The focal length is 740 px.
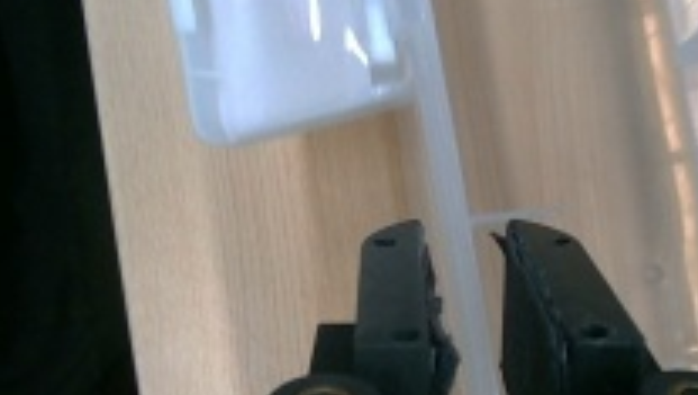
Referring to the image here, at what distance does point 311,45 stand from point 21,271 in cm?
16.8

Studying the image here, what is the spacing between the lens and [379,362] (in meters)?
0.069

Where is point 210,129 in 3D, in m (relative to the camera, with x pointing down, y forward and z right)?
(-0.014, 0.153, -0.028)

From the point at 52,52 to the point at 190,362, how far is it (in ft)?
0.428

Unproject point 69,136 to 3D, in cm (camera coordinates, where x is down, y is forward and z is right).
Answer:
(-2.1, 27.2, -10.0)

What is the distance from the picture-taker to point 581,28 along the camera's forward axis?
22.6 centimetres

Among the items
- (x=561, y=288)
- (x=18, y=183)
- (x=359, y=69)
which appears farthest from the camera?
(x=18, y=183)

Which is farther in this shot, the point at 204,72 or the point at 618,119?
the point at 618,119

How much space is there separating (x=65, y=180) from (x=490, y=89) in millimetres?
155

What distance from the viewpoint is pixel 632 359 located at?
0.065 m

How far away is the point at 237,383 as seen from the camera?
8.48 inches

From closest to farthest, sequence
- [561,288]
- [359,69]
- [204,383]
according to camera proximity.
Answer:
1. [561,288]
2. [359,69]
3. [204,383]

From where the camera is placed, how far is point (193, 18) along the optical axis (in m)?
0.156

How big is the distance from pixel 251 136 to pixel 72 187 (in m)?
0.143

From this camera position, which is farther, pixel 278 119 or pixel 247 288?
pixel 247 288

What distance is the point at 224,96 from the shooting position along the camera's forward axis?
0.156 meters

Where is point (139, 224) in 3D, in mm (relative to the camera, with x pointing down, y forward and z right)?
(8, 219, -61)

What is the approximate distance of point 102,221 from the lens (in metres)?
0.273

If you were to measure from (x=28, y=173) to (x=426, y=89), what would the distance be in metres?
0.190

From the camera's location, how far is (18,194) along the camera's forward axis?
10.49 inches

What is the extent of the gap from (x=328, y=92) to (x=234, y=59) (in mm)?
26

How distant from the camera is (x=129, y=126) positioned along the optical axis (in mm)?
222
